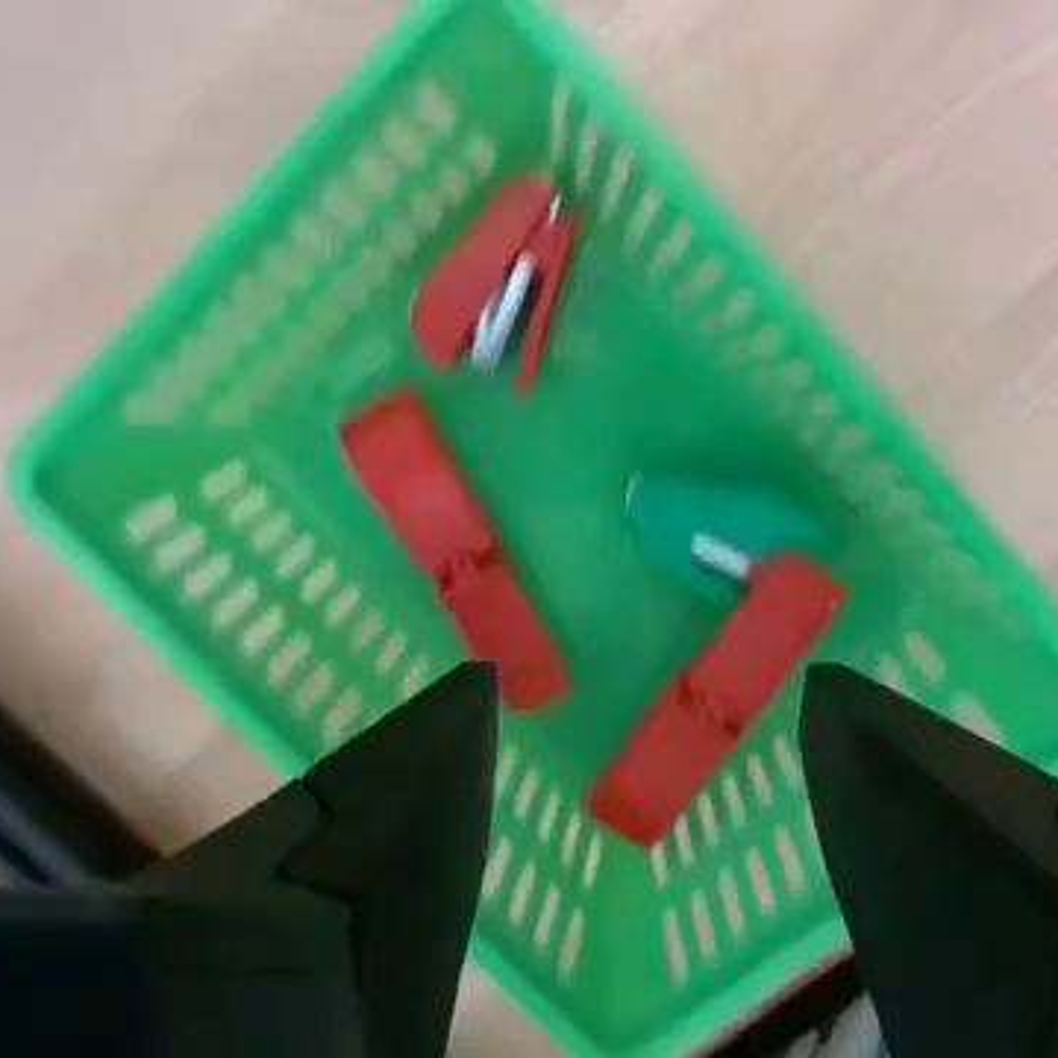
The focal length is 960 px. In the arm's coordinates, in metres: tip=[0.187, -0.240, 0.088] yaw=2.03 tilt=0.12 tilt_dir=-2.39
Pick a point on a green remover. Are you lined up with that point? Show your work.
Green remover: pixel (712, 536)
Going straight down, the gripper lands at: (624, 528)
Gap right in the picture ≈ 0.017 m
Gap up in the picture ≈ 0.001 m
Picture right, in the arm's axes = (cos(yaw), sin(yaw)) = (cos(2.03), sin(2.03)) = (-0.443, 0.896)
Picture up, in the arm's axes = (-sin(yaw), cos(yaw)) = (-0.896, -0.443)
Move = gap right × picture right + gap up × picture up = 0.017 × (-0.443, 0.896) + 0.001 × (-0.896, -0.443) = (-0.008, 0.015) m
New position = tip + move = (0.187, -0.240) + (-0.008, 0.015) = (0.179, -0.225) m
Length of the move = √((-0.008)² + 0.015²) = 0.017 m
Lined up (within 0.02 m)? 0.017 < 0.02, so yes
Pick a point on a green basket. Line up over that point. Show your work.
Green basket: pixel (213, 515)
Going straight down, the gripper lands at: (624, 528)
Gap right in the picture ≈ -0.081 m
Gap up in the picture ≈ 0.005 m
Picture right, in the arm's axes = (cos(yaw), sin(yaw)) = (cos(2.03), sin(2.03)) = (-0.443, 0.896)
Picture up, in the arm's axes = (-sin(yaw), cos(yaw)) = (-0.896, -0.443)
Move = gap right × picture right + gap up × picture up = -0.081 × (-0.443, 0.896) + 0.005 × (-0.896, -0.443) = (0.031, -0.075) m
New position = tip + move = (0.187, -0.240) + (0.031, -0.075) = (0.218, -0.315) m
Length of the move = √(0.031² + (-0.075)²) = 0.081 m
Lined up before the move (within 0.02 m)? 0.081 ≥ 0.02, so no
